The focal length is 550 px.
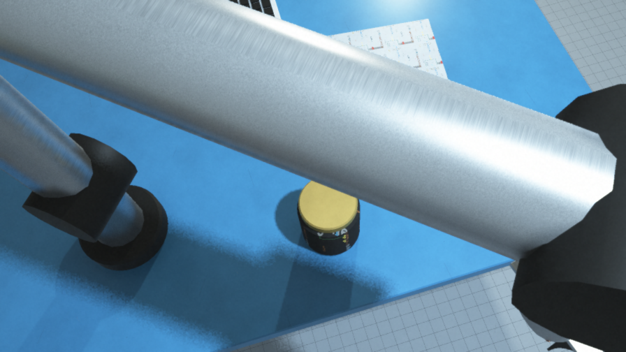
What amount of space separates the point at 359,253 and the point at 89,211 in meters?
0.37

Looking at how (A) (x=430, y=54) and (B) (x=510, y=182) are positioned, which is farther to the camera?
(A) (x=430, y=54)

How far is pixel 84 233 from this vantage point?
0.67 m

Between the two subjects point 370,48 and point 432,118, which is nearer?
point 432,118

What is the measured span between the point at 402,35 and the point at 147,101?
713 mm

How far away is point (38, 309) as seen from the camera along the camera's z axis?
2.609ft

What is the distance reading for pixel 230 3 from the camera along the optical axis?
28.0 centimetres

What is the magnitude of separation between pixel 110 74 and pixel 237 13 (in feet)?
0.23

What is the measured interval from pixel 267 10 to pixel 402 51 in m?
0.26

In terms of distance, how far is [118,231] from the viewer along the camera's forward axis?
2.478 feet

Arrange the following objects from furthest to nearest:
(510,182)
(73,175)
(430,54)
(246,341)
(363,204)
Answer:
1. (430,54)
2. (363,204)
3. (246,341)
4. (73,175)
5. (510,182)

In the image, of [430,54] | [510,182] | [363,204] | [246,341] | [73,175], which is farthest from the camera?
[430,54]

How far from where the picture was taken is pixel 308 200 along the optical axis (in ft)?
2.38

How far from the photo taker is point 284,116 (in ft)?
0.85

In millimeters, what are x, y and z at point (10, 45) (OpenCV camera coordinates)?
(-158, -69, 287)

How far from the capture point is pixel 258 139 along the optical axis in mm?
271

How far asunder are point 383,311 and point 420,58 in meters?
0.82

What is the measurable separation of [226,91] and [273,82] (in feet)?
0.08

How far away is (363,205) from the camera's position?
83.0 cm

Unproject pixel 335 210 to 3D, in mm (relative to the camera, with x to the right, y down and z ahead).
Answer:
(29, 45, 718)

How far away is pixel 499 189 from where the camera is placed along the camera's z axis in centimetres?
24.6

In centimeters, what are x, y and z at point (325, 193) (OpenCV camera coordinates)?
(1.7, 2.4, 72.9)

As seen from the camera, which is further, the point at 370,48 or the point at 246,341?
the point at 370,48
